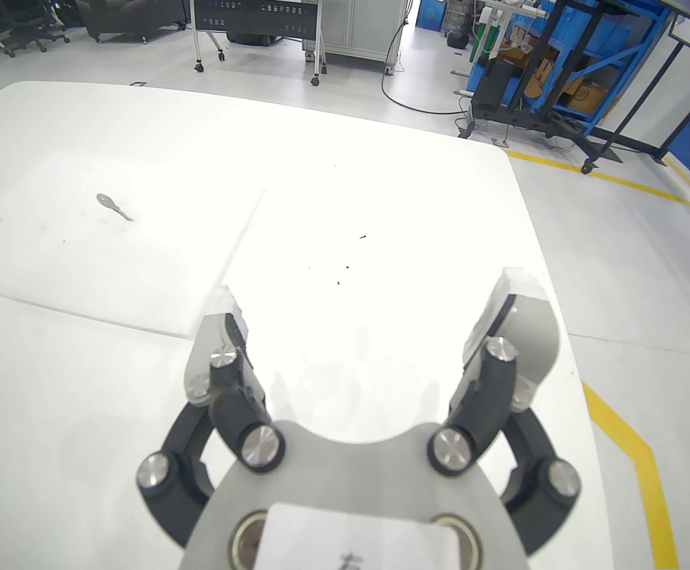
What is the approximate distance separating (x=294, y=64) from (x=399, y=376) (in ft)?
11.185

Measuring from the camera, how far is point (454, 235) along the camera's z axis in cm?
30.9

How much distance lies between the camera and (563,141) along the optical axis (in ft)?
6.664

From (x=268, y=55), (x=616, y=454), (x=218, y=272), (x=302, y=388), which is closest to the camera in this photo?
(x=302, y=388)

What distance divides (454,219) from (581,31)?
254.4cm

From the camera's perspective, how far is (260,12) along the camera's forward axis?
209.8 centimetres

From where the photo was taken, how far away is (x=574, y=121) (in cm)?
194.1

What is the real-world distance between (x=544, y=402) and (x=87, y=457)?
0.359m

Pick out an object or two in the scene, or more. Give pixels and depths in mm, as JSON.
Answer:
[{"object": "thin white mat", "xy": [108, 270], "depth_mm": 234}, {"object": "key", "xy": [114, 206], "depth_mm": 272}]

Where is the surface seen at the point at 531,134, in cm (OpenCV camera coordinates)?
(152.7, -114.1, 204.4)

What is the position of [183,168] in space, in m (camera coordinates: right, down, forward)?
(-0.214, -0.135, 0.325)

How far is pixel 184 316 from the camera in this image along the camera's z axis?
0.220 m

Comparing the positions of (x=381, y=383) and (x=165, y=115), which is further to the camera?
(x=165, y=115)

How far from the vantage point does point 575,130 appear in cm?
174.5

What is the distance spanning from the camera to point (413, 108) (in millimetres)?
2181

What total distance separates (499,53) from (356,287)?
10.345 ft

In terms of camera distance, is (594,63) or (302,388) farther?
(594,63)

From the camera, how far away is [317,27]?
2.007 meters
